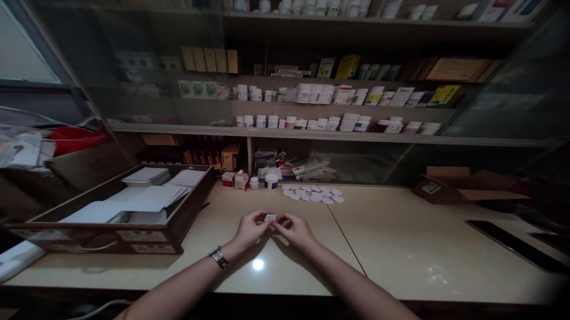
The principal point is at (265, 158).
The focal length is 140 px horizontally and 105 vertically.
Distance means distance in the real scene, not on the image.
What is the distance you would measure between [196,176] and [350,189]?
2.138 ft

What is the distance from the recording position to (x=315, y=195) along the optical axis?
0.567 metres

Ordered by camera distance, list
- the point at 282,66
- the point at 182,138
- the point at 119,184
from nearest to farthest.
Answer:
the point at 119,184 → the point at 282,66 → the point at 182,138

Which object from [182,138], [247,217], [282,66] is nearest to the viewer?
[247,217]

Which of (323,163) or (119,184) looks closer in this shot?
(119,184)

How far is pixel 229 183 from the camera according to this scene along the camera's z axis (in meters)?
0.590

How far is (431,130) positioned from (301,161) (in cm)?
49.1

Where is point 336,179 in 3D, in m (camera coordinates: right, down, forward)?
(0.332, 0.132, 0.661)

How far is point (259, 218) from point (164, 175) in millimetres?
435

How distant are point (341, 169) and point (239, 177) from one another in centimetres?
55.4

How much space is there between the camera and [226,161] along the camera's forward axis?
692 mm

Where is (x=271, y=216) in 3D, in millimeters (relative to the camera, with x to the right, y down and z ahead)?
(17, 207, 378)

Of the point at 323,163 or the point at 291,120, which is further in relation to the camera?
the point at 323,163

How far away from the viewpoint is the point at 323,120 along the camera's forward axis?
0.510m

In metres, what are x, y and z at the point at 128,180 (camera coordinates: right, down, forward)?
(-0.482, 0.101, 0.496)

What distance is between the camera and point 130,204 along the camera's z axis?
1.314 ft

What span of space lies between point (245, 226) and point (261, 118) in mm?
442

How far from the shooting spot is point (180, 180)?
20.84 inches

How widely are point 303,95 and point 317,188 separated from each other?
0.485 meters

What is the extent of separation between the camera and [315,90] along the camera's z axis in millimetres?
463

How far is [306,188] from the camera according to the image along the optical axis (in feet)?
1.993

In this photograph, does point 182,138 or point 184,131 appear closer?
point 184,131

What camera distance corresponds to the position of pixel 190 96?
53.1cm
